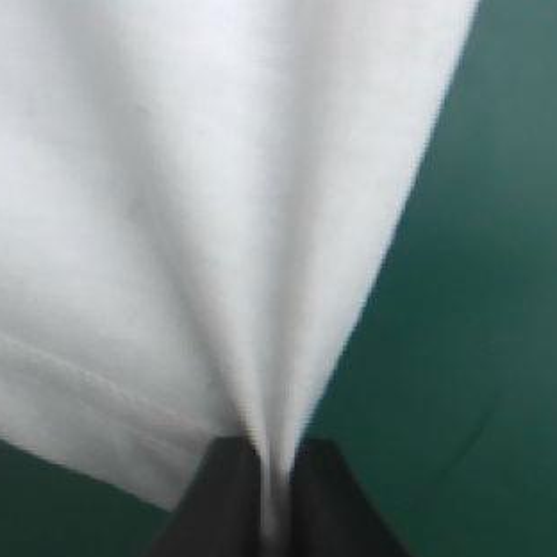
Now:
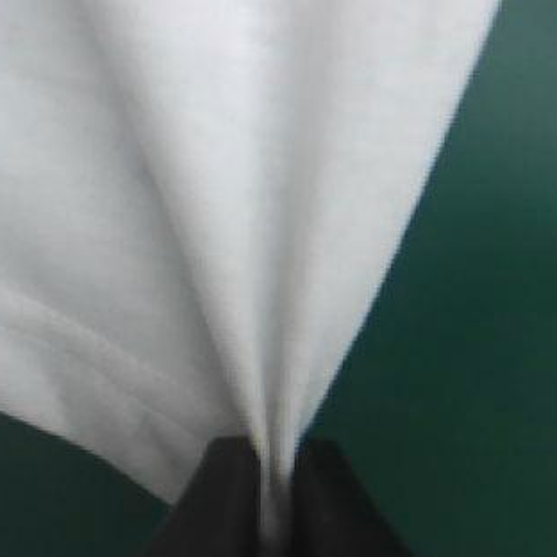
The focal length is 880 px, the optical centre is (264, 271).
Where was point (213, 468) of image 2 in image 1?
on the gripper
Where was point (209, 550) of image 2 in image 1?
on the gripper
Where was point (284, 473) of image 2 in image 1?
on the gripper
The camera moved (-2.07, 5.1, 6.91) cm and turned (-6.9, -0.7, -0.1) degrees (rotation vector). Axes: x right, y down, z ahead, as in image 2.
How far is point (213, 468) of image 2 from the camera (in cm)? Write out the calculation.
Same point in image 1: it moves with the camera, so can't triangulate
Depth by eye ≈ 10.7 cm
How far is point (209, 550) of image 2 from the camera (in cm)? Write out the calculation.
Same point in image 1: it moves with the camera, so can't triangulate
Depth by eye ≈ 8.8 cm
